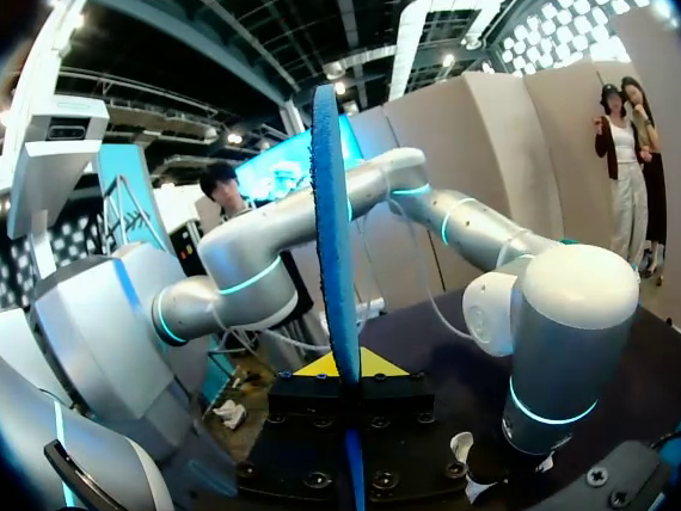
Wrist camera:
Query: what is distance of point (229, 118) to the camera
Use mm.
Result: 4807 millimetres, roughly.
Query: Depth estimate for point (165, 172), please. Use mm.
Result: I'd estimate 4437 millimetres.
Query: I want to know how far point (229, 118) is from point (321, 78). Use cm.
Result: Close to 236.7 centimetres.
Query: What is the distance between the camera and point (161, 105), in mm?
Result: It's roughly 2985 millimetres from the lens.
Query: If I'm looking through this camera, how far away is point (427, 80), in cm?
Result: Depth: 507.1 centimetres.
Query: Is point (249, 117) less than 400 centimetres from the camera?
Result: No.
